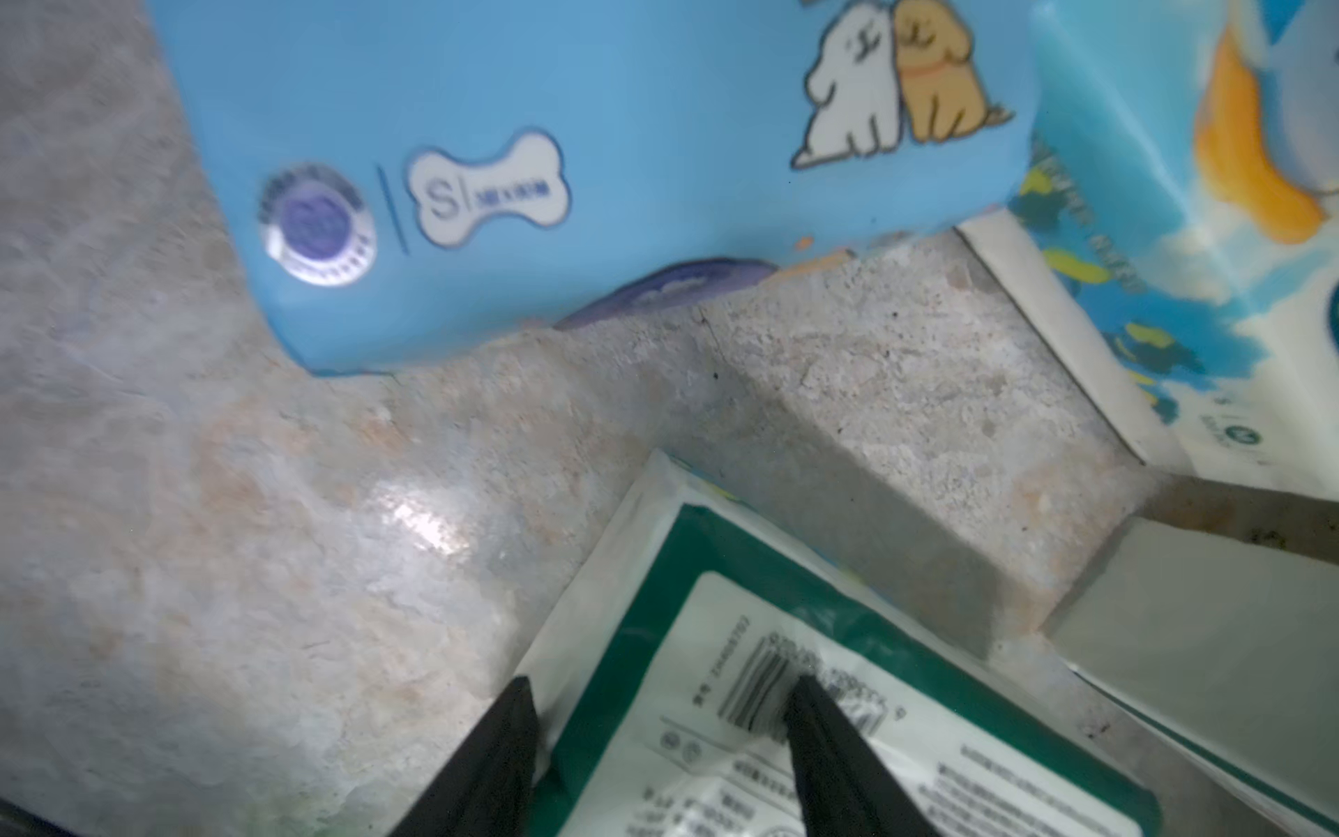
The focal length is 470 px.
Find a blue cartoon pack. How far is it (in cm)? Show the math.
Pixel: (476, 169)
Endpoints: (213, 186), (1016, 186)
Span in the image = 1016 - 213 = 803 px
Actual span ≈ 13.0 cm
Depth = focal length × actual span / span in the image = 470 × 13.0 / 803 = 7.6 cm
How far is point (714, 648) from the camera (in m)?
0.089
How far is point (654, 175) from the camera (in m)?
0.073
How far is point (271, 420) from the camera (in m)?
0.127
